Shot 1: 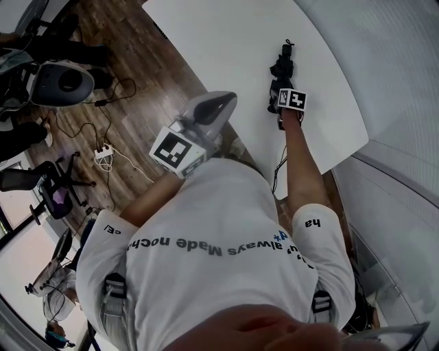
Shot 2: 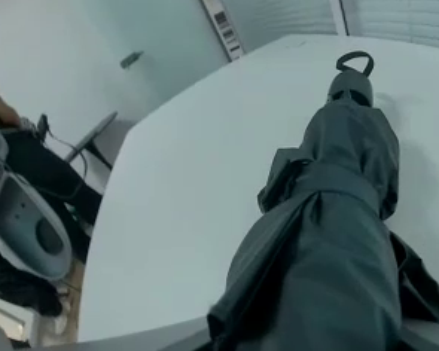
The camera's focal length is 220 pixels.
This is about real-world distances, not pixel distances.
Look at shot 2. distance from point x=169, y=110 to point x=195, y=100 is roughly 0.106 m
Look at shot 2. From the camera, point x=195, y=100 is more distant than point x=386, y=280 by 0.596 m.
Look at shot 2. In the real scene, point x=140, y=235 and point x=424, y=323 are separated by 0.385 m, point to point.
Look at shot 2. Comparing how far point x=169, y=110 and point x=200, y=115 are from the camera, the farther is point x=169, y=110.
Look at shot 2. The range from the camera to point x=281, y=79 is 0.486 m.
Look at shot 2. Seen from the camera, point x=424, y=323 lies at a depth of 0.052 m.
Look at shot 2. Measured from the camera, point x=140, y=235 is 0.374 m away.
